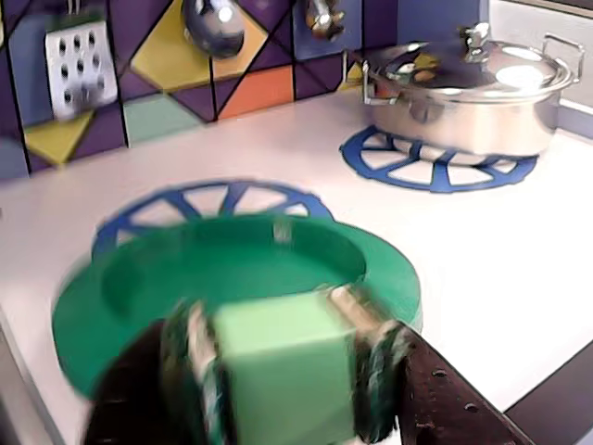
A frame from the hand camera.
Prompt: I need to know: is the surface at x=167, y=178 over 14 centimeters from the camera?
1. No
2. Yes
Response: 2

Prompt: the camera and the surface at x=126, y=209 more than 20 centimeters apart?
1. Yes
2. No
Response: 1

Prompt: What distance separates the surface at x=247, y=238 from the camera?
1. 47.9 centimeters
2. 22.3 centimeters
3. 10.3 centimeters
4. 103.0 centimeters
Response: 2

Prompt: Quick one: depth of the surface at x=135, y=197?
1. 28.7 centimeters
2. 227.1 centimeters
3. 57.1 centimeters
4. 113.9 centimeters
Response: 1

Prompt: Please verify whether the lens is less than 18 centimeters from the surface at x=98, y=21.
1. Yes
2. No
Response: 2

